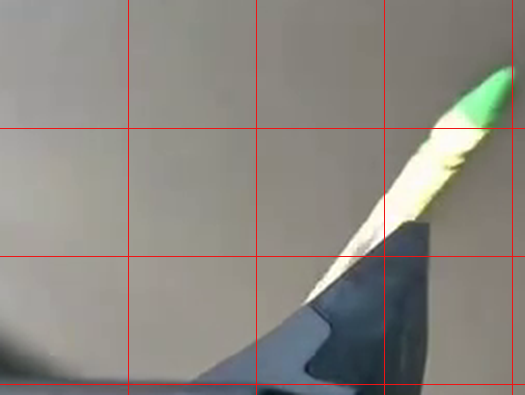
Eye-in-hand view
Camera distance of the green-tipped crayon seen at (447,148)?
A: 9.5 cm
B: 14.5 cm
B
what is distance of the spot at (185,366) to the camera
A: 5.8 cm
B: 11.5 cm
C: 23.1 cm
C
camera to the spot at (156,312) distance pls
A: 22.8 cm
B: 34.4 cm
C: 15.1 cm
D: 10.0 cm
A
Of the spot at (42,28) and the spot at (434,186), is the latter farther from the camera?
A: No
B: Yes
A
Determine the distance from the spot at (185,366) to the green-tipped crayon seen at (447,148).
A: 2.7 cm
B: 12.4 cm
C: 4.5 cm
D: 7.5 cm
B
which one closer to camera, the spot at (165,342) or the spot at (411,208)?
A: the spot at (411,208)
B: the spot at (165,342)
A
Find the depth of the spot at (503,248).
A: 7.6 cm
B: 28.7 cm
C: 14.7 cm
C
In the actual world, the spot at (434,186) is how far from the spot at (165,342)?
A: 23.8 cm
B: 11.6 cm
B
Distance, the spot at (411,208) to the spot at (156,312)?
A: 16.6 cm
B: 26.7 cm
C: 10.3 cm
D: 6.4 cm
C
